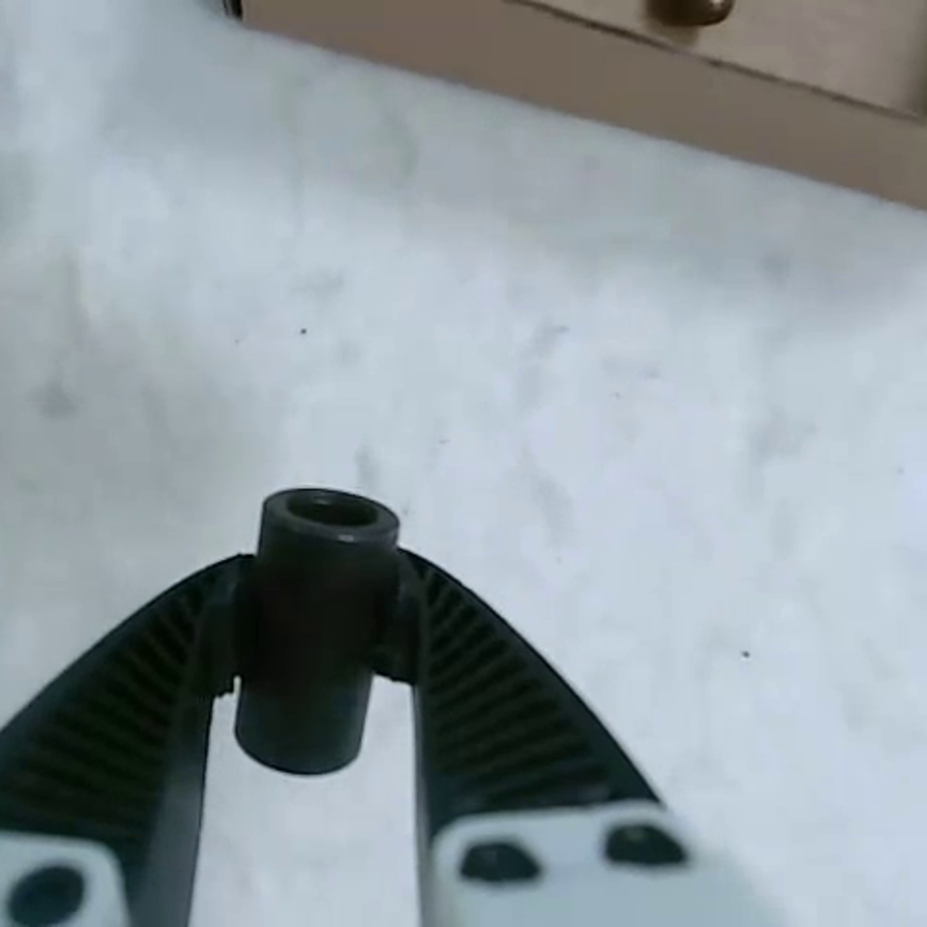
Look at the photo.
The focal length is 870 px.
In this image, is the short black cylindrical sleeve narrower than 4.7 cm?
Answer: Yes
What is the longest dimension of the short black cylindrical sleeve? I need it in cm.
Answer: 4.0 cm
